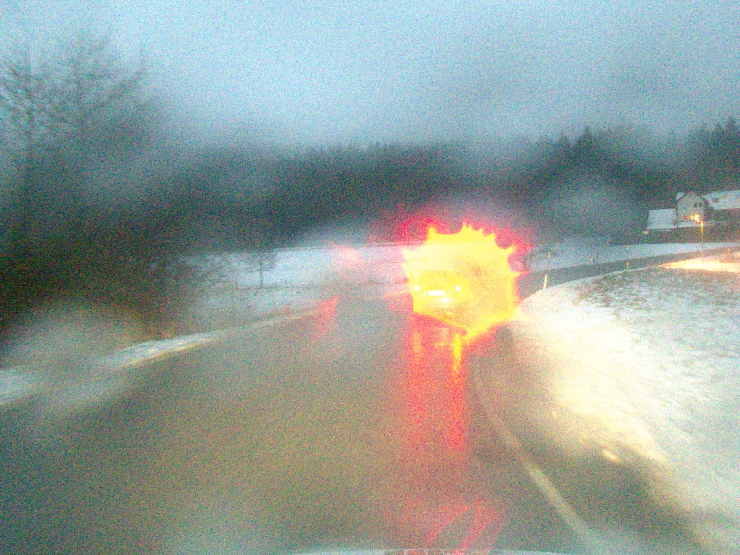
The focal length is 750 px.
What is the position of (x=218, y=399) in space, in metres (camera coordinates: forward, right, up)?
(9.03, -1.81, -1.39)

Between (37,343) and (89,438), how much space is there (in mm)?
9077

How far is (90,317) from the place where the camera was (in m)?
16.0

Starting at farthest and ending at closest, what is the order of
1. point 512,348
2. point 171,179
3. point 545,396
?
1. point 171,179
2. point 512,348
3. point 545,396

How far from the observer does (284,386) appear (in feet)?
32.8

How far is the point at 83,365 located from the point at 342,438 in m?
7.55

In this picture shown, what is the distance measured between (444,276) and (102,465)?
1722 centimetres

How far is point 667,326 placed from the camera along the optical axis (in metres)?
18.1

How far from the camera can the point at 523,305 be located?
100 ft

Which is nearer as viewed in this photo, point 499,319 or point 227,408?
point 227,408

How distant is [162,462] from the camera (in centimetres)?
621

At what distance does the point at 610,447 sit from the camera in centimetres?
675

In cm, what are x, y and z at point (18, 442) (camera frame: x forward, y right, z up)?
(673, -308, -138)

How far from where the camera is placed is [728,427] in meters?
7.78

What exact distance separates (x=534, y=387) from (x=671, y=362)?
3.38m

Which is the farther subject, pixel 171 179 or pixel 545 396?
pixel 171 179

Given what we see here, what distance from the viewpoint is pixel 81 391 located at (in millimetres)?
9825

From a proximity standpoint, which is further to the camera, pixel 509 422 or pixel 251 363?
pixel 251 363

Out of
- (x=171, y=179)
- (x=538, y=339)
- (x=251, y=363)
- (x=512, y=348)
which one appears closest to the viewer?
(x=251, y=363)

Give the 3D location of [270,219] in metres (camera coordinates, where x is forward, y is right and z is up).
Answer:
(23.82, -3.14, 1.74)

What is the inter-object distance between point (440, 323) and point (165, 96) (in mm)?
10023

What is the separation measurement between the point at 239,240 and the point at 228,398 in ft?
52.7

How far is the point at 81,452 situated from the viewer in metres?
6.44
